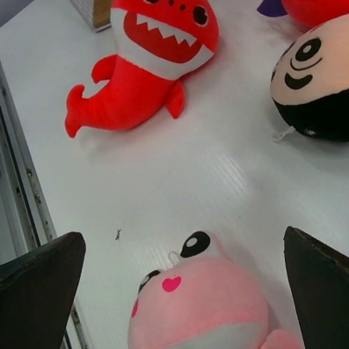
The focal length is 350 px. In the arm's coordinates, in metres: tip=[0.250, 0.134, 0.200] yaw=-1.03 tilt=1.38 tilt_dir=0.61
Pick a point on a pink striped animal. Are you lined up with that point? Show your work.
Pink striped animal: at (202, 332)
Where the gripper would land if it went straight down: (242, 293)
Error right in the picture ≈ -0.026 m
Error up in the picture ≈ -0.026 m
Picture right, in the arm's axes = (cos(yaw), sin(yaw)) = (cos(-1.03), sin(-1.03)) = (0.515, -0.857)
Picture up, in the arm's axes = (-sin(yaw), cos(yaw)) = (0.857, 0.515)
Move = error right × picture right + error up × picture up = -0.026 × (0.515, -0.857) + (-0.026) × (0.857, 0.515) = (-0.036, 0.009) m
New position = tip + move = (0.250, 0.134) + (-0.036, 0.009) = (0.214, 0.143) m
Distance to move = √((-0.036)² + 0.009²) = 0.037 m
Lined up (within 0.02 m)? 0.037 ≥ 0.02, so no
